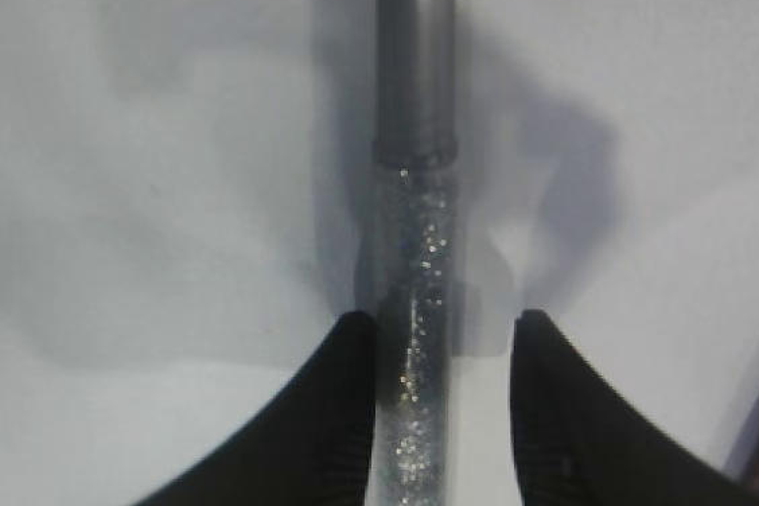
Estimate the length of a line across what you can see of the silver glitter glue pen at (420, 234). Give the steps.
Real size ≈ 1.2 cm
Opposite edges: (384, 234), (454, 234)
Size in the image = 454 − 384 = 70 px
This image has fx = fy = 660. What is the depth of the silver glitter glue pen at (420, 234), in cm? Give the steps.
Distance = focal length × real size / size in the image = 660 × 1.2 / 70 = 11.3 cm
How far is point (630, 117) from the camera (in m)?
0.115
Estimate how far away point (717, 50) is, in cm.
11.2
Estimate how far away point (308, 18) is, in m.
0.104
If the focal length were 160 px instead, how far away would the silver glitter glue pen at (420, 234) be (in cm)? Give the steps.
Distance = focal length × real size / size in the image = 160 × 1.2 / 70 = 2.7 cm
